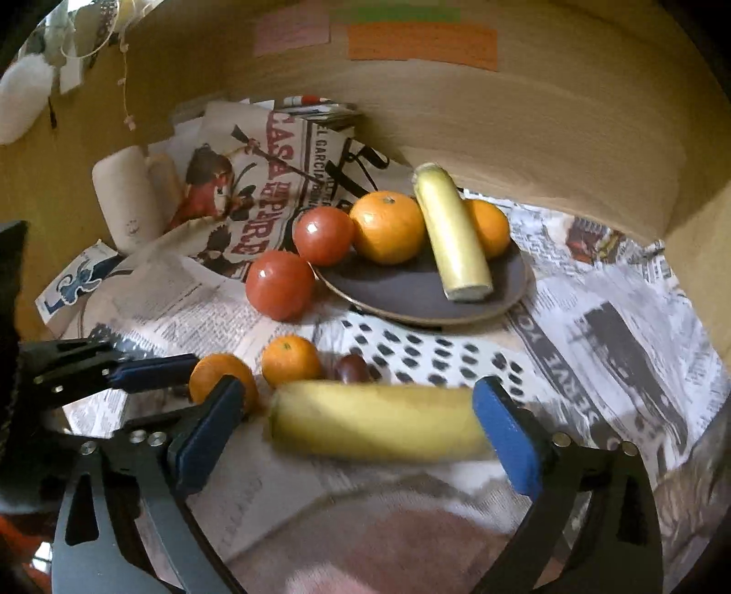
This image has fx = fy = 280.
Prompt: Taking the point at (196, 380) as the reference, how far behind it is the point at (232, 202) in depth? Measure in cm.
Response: 21.1

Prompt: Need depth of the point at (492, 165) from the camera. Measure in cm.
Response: 32.2

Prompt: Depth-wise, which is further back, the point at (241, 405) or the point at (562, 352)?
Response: point at (562, 352)

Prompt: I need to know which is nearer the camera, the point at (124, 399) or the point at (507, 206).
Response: point at (124, 399)

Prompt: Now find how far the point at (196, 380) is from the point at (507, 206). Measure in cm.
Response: 39.9

